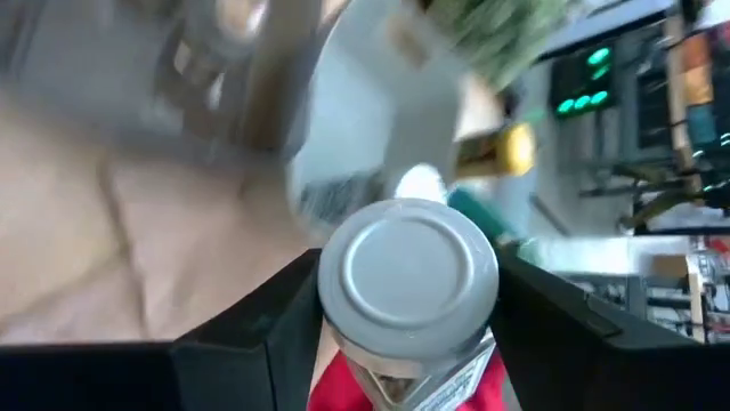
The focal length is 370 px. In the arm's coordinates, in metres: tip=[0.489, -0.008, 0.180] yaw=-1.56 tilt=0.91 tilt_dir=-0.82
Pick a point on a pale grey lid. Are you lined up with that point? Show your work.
Pale grey lid: pixel (407, 272)
Spot straight below the gripper: (399, 268)
Offset right in the image: about -0.013 m (measured parallel to the ground, though from here the point appears right of the landing spot)
Offset up in the image: about -0.002 m
Image right, in the arm's axes = (cos(yaw), sin(yaw)) = (cos(-1.56), sin(-1.56)) = (0.011, -1.000)
Image up, in the arm's axes = (-sin(yaw), cos(yaw)) = (1.000, 0.011)
Move = offset right * image right + offset up * image up = -0.013 * (0.011, -1.000) + (-0.002) * (1.000, 0.011) = (-0.002, 0.013) m
Goal = tip + move = (0.489, -0.008) + (-0.002, 0.013) = (0.487, 0.005) m
Length of the move = sqrt((-0.002)^2 + 0.013^2) = 0.013 m
Lined up (within 0.02 m)? 0.013 < 0.02, so yes
